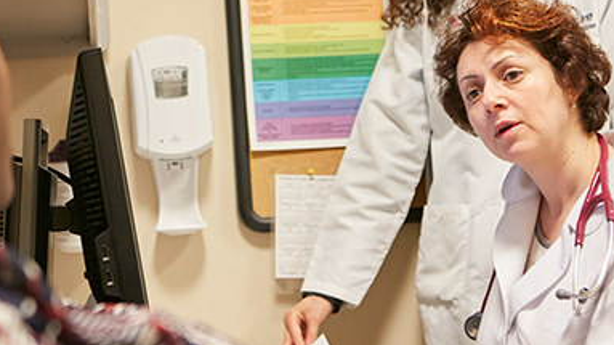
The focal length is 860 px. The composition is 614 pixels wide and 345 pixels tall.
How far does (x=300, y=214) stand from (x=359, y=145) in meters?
0.21

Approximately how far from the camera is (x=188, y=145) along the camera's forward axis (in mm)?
1893

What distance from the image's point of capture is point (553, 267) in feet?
3.96

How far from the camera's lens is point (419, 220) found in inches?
78.9

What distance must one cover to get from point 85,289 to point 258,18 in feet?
2.40

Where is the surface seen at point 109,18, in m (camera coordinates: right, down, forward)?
(-0.45, -0.35, 1.93)

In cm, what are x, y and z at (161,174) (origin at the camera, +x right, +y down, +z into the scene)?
(-32, 0, 190)

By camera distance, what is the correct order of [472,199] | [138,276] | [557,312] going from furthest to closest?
1. [472,199]
2. [557,312]
3. [138,276]

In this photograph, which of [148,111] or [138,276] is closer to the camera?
[138,276]

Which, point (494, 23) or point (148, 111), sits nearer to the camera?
point (494, 23)

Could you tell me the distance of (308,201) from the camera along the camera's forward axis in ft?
6.46

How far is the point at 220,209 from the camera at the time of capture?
6.46 feet

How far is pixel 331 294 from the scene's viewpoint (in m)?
1.84

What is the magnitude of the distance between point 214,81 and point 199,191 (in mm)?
258

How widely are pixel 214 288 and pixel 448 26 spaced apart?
84 centimetres

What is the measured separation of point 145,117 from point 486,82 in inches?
33.9

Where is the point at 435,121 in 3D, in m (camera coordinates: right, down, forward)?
(0.28, -0.11, 1.87)

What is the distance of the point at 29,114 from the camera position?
1.90 m

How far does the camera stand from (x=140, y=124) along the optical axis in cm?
189

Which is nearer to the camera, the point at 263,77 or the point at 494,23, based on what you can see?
the point at 494,23

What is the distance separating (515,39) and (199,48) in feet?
2.76

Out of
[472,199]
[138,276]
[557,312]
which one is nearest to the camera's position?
[138,276]

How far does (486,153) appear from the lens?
69.0 inches
